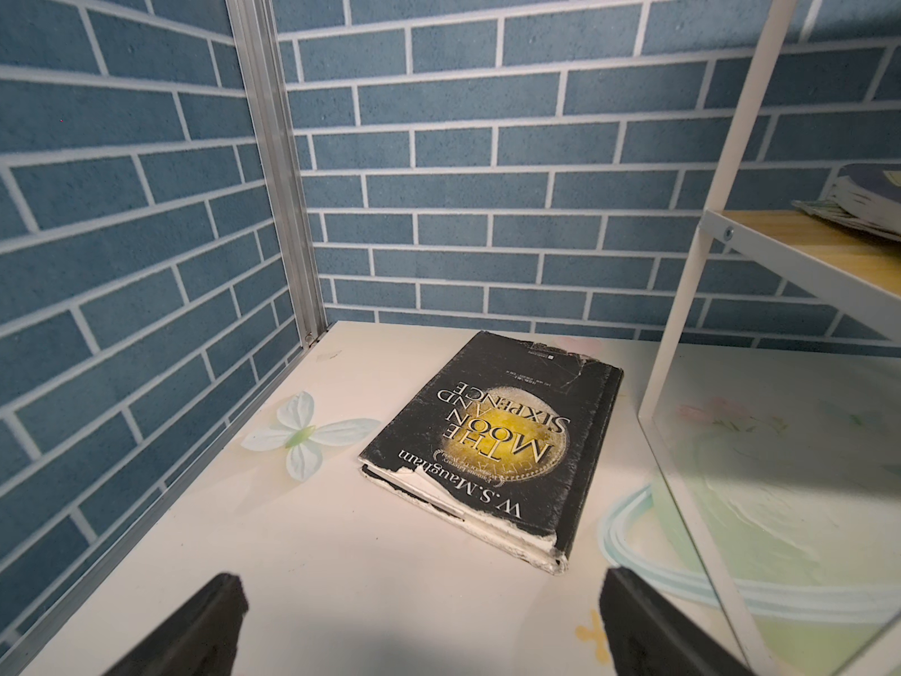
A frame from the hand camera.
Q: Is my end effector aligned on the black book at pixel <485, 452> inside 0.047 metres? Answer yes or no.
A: no
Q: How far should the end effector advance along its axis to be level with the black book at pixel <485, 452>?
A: approximately 0.161 metres
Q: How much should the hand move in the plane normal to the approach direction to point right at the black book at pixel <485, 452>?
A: 0.047 metres right / 0.096 metres down
